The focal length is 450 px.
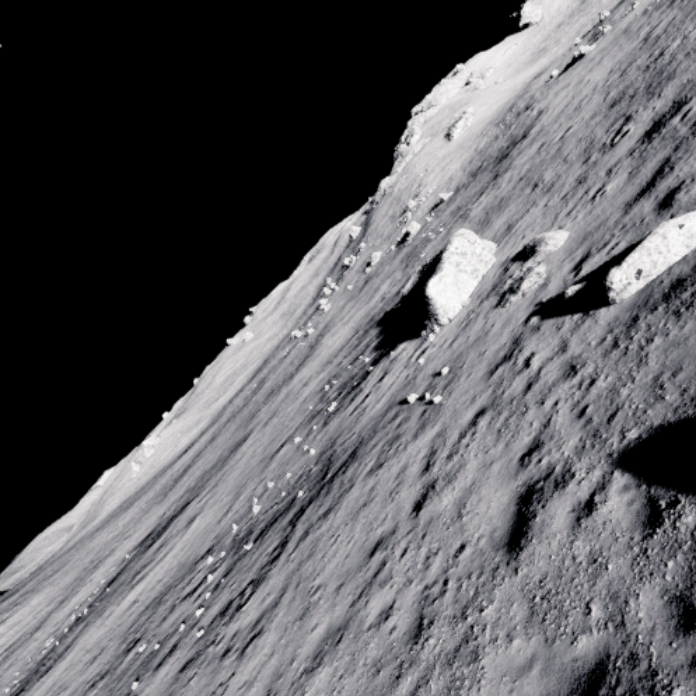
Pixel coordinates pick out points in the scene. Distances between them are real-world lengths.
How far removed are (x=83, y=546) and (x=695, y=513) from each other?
74925mm

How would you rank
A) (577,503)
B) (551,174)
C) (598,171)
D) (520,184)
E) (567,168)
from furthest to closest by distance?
1. (520,184)
2. (551,174)
3. (567,168)
4. (598,171)
5. (577,503)

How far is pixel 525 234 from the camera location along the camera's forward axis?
786 inches

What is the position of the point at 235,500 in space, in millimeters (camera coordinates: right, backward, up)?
(-5769, -23653, -7933)

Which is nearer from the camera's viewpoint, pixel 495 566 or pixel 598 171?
pixel 495 566

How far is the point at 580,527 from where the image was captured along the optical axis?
6352 millimetres

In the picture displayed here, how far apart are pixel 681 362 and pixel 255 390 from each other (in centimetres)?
5795

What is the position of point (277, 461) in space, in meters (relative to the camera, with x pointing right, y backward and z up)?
(-3.53, -23.18, -5.80)

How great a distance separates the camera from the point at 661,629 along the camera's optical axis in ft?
15.1

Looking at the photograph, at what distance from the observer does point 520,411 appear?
9750 mm

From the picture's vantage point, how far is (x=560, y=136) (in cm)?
3009

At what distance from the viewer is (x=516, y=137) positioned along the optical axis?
48125 millimetres

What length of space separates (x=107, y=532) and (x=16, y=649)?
18053mm

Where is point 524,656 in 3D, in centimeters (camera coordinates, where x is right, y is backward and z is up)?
(224, -559, -390)

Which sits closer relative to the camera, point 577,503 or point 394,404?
point 577,503

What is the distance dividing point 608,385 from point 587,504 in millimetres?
2614

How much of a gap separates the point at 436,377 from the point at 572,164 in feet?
53.5

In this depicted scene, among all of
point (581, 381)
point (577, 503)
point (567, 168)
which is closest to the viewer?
point (577, 503)

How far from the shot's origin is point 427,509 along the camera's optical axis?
970 centimetres

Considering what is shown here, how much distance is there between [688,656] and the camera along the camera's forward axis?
426cm

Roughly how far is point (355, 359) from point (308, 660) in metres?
20.1

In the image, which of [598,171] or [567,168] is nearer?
[598,171]

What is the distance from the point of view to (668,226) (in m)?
9.39
